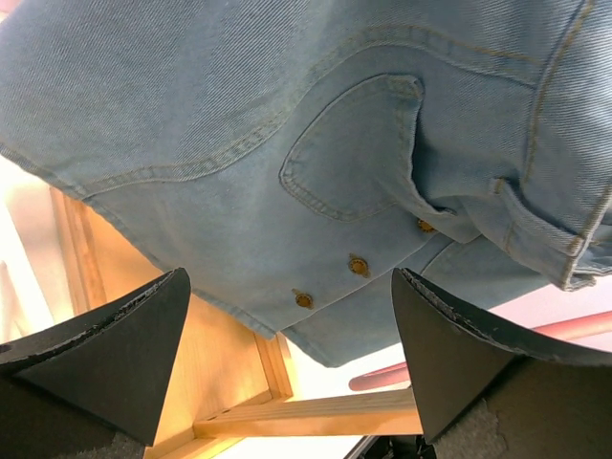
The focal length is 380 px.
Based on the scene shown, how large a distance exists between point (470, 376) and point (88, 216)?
1.385 feet

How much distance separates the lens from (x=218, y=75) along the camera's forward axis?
0.465 feet

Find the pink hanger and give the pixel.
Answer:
[382, 374]

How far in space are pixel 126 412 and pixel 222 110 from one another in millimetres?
114

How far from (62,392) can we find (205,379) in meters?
0.433

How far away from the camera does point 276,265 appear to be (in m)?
0.298

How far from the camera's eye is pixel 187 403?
1.455 ft

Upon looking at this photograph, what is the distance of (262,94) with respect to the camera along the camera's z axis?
152mm

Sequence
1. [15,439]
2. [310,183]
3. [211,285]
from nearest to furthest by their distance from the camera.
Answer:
[15,439] < [310,183] < [211,285]

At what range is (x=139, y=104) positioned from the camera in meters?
0.154

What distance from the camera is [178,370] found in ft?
1.477

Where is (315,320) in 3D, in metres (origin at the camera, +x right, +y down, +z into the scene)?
(0.011, 0.090, 0.389)

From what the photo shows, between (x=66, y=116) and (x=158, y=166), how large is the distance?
0.137ft

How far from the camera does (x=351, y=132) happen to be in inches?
8.35

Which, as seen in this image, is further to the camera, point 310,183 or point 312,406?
point 312,406

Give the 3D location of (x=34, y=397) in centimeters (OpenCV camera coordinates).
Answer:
(-4.7, 2.9, 6.5)

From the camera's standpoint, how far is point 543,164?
0.160 m

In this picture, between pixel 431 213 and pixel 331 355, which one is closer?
pixel 431 213
